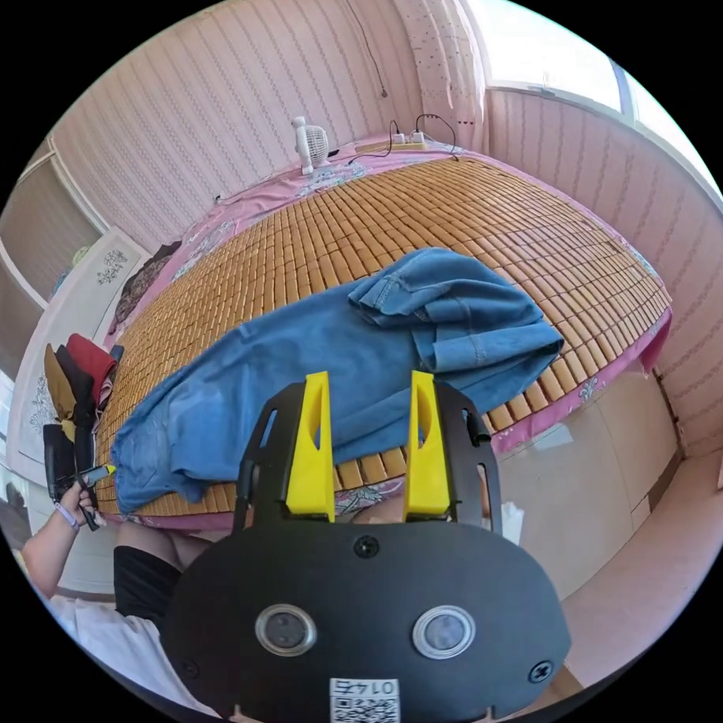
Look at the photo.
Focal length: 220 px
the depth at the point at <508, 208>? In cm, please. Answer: Approx. 37.6 centimetres.
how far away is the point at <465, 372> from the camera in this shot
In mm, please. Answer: Approx. 218 millimetres.
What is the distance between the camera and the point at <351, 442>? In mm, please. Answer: Approx. 222 millimetres.
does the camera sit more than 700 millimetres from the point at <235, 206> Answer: Yes.
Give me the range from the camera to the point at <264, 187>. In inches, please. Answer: Approx. 39.9 inches.
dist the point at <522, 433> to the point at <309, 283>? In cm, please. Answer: Approx. 40.4 centimetres.
